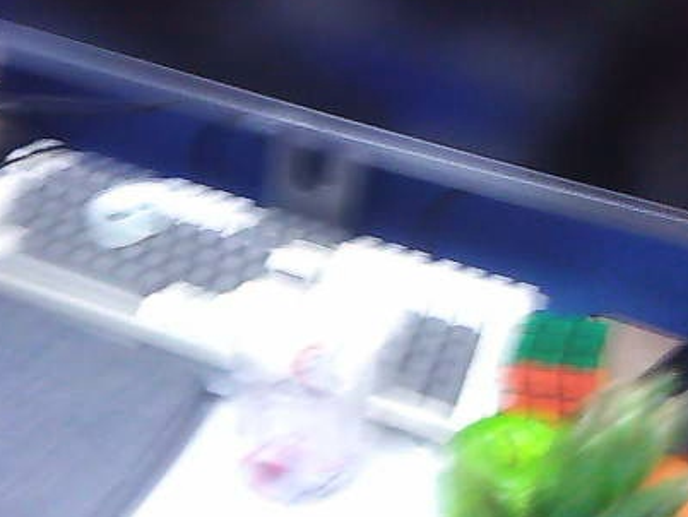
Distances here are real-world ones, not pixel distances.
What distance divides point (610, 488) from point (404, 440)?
27.1 centimetres

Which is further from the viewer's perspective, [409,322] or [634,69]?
[409,322]

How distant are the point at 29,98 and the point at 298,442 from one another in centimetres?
39.8

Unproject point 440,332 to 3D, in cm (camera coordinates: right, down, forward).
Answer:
(6.5, 5.0, 52.3)

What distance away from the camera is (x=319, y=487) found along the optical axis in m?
0.443

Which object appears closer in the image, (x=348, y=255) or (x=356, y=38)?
(x=356, y=38)

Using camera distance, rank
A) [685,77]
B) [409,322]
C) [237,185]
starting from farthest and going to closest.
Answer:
[237,185] → [409,322] → [685,77]

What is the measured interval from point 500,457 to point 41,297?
1.068 feet

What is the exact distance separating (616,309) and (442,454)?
0.606ft

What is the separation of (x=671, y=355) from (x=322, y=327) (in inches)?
8.63

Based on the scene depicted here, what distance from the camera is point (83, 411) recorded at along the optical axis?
45.3 centimetres

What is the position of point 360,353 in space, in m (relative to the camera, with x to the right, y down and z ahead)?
(0.011, 0.062, 0.504)

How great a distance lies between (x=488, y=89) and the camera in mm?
420

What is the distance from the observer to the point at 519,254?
0.585 meters

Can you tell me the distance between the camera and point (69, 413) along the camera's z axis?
1.476ft

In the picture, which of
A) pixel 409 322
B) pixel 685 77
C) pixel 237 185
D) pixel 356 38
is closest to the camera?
pixel 685 77

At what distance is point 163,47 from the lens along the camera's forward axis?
0.469 meters

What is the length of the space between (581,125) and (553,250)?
7.01 inches

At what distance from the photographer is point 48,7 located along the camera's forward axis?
0.483m

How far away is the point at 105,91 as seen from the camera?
66.1 cm

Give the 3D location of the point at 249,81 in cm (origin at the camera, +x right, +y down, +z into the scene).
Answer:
(-5.6, -10.5, 46.1)

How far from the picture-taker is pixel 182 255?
0.564m

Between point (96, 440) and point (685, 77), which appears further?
point (96, 440)
